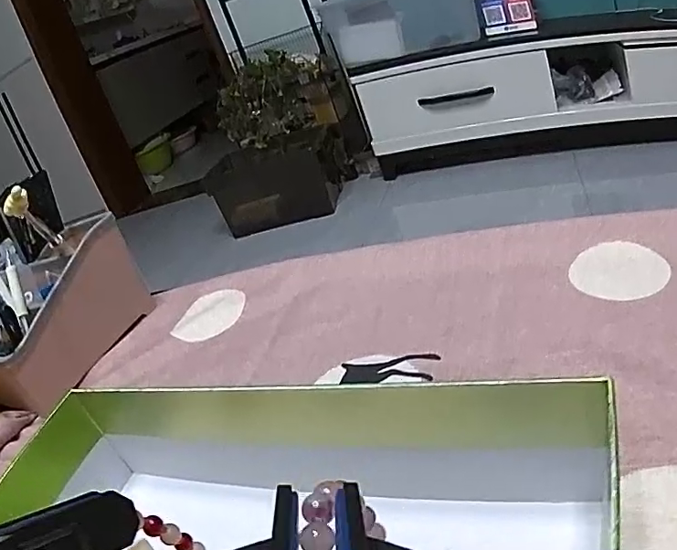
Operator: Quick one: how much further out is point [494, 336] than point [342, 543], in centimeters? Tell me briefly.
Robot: By about 23.8 centimetres.
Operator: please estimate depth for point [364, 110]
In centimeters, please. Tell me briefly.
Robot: Maybe 173.2 centimetres.
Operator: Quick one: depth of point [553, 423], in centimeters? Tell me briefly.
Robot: Roughly 19.4 centimetres from the viewpoint.
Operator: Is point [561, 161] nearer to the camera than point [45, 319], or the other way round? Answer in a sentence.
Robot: Point [45, 319] sits closer.
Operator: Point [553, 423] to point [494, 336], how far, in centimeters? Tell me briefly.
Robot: Around 14.4 centimetres.
